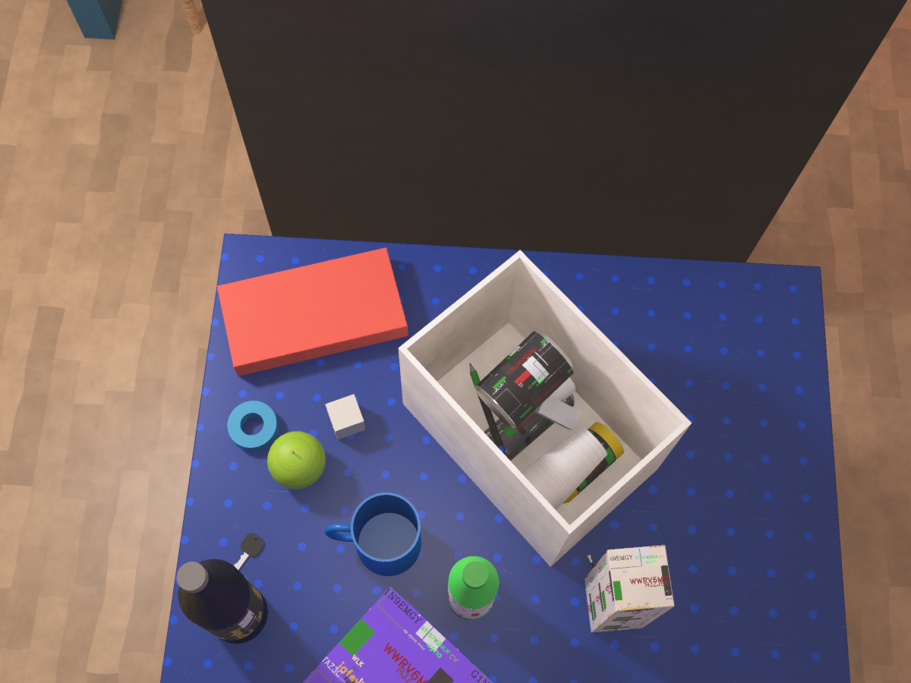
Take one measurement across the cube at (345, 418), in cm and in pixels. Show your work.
Physical span ≈ 4.9 cm
Endpoints: (339, 399), (351, 434)
Span in the image = √((351 - 339)² + (434 - 399)²) = 37 px
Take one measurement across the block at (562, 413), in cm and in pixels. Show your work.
Physical span ≈ 5.2 cm
Endpoints: (542, 403), (576, 421)
Span in the image = √((576 - 542)² + (421 - 403)²) = 38 px
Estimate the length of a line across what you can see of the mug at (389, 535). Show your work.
Physical span ≈ 9.9 cm
Endpoints: (356, 509), (417, 558)
Span in the image = √((417 - 356)² + (558 - 509)²) = 78 px
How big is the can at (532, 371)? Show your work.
Physical span ≈ 11.4 cm
Endpoints: (492, 410), (559, 347)
Span in the image = √((559 - 492)² + (410 - 347)²) = 92 px
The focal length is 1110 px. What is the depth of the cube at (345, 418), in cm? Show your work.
Depth = focal length × physical span / span in the image = 1110 × 4.9 / 37 = 147.0 cm
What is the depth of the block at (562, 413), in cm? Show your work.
Depth = focal length × physical span / span in the image = 1110 × 5.2 / 38 = 151.9 cm
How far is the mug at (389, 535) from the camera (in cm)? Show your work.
Depth = focal length × physical span / span in the image = 1110 × 9.9 / 78 = 140.9 cm
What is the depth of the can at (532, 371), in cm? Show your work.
Depth = focal length × physical span / span in the image = 1110 × 11.4 / 92 = 137.5 cm
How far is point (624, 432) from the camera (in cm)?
150.1
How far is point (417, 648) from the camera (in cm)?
137.2
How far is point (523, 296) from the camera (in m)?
1.469
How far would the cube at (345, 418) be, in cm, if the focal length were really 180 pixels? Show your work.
Depth = focal length × physical span / span in the image = 180 × 4.9 / 37 = 23.8 cm
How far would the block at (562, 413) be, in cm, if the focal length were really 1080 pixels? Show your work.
Depth = focal length × physical span / span in the image = 1080 × 5.2 / 38 = 147.8 cm
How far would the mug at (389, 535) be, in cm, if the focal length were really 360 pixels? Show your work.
Depth = focal length × physical span / span in the image = 360 × 9.9 / 78 = 45.7 cm
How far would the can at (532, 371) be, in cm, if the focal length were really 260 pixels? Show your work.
Depth = focal length × physical span / span in the image = 260 × 11.4 / 92 = 32.2 cm
